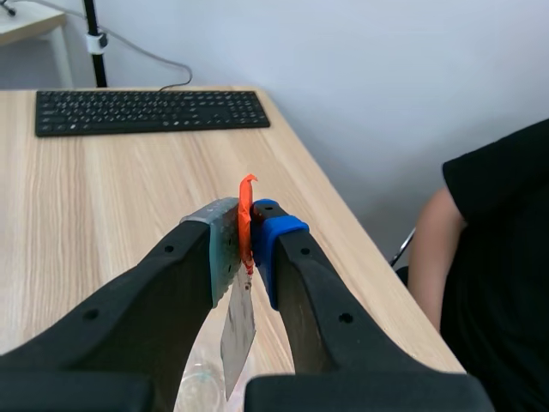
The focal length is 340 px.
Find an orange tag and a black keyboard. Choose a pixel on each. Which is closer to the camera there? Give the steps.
Orange tag: at (244, 209), depth ≈ 12.0 cm
Black keyboard: at (65, 113), depth ≈ 56.6 cm
Depths: 12.0 < 56.6
Closer: orange tag
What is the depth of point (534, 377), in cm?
52.1
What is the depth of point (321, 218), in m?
0.563
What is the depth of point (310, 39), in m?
0.693
